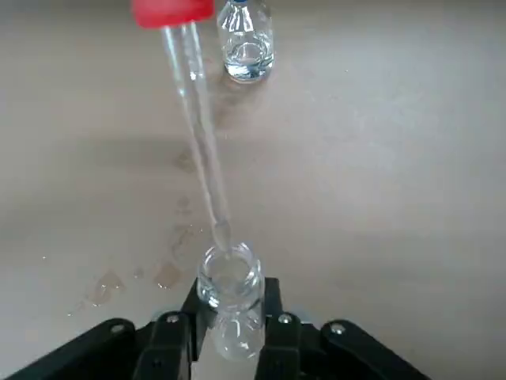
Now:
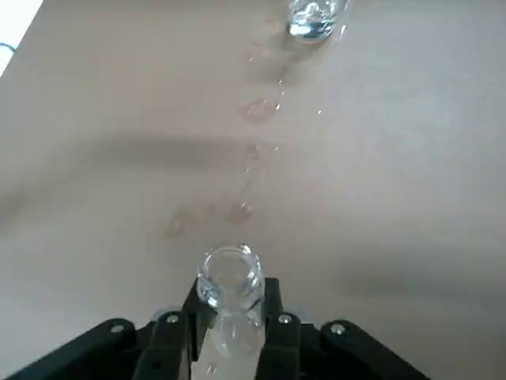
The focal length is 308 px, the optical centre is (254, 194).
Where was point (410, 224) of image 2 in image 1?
[352, 273]
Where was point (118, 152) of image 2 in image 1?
[52, 198]
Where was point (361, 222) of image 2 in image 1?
[302, 273]
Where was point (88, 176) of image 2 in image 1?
[19, 226]
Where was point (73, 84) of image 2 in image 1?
[8, 122]
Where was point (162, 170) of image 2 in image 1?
[98, 218]
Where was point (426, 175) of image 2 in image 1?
[369, 219]
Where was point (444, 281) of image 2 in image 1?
[385, 335]
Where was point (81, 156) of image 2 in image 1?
[12, 203]
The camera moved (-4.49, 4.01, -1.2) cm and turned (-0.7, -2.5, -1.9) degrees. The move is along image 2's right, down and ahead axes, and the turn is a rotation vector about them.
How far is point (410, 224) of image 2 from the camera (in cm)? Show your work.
Match in image 1: (352, 273)
Lens distortion: small
With the camera's turn undone = (352, 273) rotated by (0.7, 2.5, 1.9) degrees = (364, 274)
Shift in y = 274 - 224 = 50 px
Pixels from centre = 274 - 194 = 80 px
Depth = (focal length * move down - pixels from centre * move ahead) / shift = (308 * 4.01 - 80 * (-1.2)) / 50 = (1235.08 - (-96)) / 50 = 1331.08 / 50 = 26.6 cm
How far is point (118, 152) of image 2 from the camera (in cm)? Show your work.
Match in image 1: (52, 198)
Lens distortion: small
With the camera's turn undone = (52, 198) rotated by (0.7, 2.5, 1.9) degrees = (71, 188)
Shift in x = 71 - 118 = -47 px
Pixels from centre = 71 - 254 = -183 px
Depth = (focal length * move right - pixels from centre * move ahead) / shift = (308 * (-4.49) - (-183) * (-1.2)) / (-47) = (-1382.92 - 219.6) / (-47) = -1602.52 / (-47) = 34.1 cm
